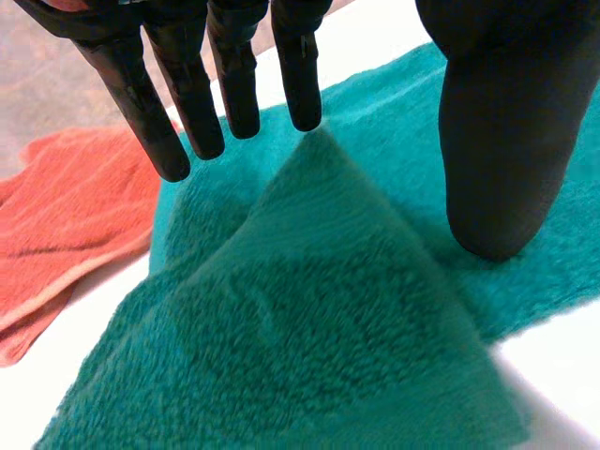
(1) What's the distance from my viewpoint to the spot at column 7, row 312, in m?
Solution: About 0.196 m.
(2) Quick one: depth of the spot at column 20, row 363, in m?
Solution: I'd estimate 0.184 m.
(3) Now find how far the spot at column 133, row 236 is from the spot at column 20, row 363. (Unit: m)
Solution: 0.085 m
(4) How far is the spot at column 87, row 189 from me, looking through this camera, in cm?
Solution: Approximately 25.3 cm.
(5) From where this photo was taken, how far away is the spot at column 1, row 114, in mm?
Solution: Somewhere near 504 mm.
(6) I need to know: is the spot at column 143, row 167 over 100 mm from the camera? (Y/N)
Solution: Y
